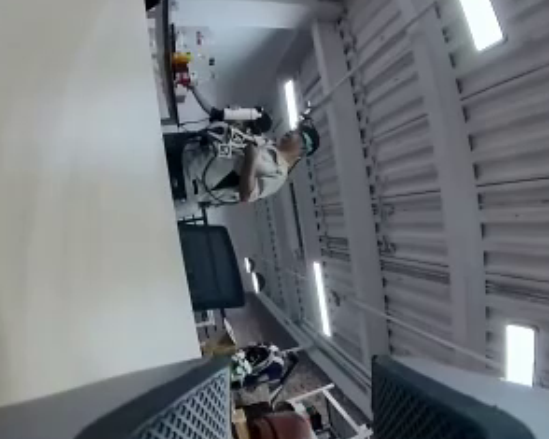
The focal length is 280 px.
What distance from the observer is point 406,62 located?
2.542 metres

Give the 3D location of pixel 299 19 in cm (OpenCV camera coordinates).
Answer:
(30.5, -282.1, 348.8)

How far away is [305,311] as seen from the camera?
4752 mm

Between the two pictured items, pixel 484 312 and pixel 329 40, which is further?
pixel 329 40

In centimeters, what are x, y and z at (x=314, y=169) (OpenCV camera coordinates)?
(68.3, -87.4, 477.5)

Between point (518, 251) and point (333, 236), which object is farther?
point (333, 236)

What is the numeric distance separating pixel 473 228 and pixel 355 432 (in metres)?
2.374

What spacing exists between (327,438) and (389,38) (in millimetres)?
4685

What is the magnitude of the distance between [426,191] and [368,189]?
3.284 ft

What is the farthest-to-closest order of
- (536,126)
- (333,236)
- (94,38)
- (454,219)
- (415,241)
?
(333,236), (415,241), (454,219), (536,126), (94,38)

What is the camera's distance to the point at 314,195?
477.1 cm

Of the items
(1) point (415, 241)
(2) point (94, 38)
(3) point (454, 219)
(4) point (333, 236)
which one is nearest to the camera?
(2) point (94, 38)

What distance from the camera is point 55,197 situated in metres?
0.142

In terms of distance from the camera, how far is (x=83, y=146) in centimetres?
19.0

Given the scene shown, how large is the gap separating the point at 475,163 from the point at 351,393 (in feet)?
11.708

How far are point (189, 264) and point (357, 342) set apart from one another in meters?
3.592

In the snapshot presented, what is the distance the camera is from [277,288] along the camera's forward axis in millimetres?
4765

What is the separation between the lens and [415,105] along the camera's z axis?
8.401ft

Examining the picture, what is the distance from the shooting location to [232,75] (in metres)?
4.636

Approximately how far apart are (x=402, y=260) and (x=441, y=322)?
2.815 ft

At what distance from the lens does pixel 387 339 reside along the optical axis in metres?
3.623

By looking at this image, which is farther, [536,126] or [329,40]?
[329,40]

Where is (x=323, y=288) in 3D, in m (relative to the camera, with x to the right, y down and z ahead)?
(0.806, 1.147, 4.525)
